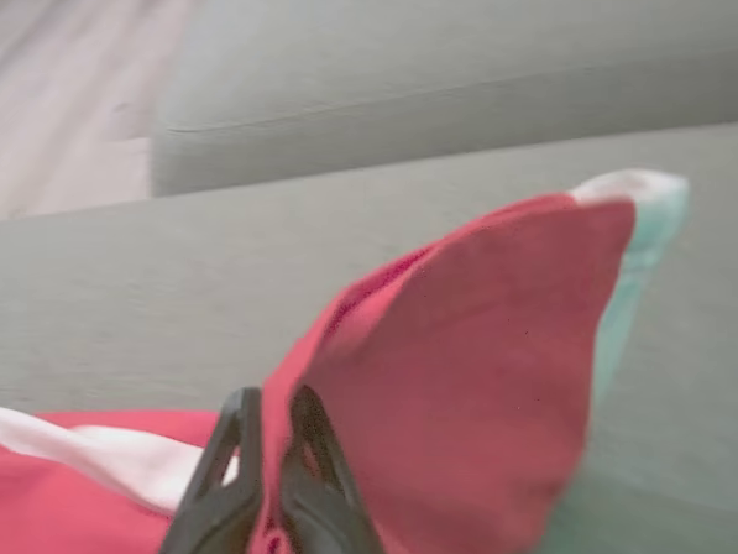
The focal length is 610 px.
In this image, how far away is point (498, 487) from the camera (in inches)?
5.82

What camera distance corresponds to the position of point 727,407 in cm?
19.0

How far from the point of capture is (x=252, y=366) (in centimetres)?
22.2

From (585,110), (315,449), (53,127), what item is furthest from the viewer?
(53,127)

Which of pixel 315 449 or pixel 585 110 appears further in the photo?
pixel 585 110

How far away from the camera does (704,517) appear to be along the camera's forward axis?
16.6 centimetres

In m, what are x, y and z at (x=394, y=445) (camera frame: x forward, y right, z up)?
(0.129, 0.006, -0.036)

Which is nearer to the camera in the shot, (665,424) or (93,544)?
(93,544)

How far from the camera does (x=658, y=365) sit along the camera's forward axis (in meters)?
0.203

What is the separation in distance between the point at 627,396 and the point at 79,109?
1.437 metres

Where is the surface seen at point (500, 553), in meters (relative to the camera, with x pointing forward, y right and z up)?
(0.152, 0.033, -0.069)

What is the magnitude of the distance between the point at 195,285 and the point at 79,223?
120mm

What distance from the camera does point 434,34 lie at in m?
0.466

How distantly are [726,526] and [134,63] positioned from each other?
1568 millimetres

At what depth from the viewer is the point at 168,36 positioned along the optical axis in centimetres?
154.3

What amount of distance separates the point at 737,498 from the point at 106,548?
0.166m

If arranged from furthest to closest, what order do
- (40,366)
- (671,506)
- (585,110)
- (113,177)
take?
1. (113,177)
2. (585,110)
3. (40,366)
4. (671,506)

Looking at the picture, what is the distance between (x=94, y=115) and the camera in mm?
1312

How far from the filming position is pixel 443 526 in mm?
137

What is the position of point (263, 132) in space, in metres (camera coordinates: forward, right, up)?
(0.467, -0.080, 0.107)

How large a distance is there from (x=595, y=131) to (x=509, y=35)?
0.284 ft

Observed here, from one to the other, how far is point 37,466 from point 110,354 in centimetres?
8.2

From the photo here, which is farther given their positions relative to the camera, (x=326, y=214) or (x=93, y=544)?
(x=326, y=214)
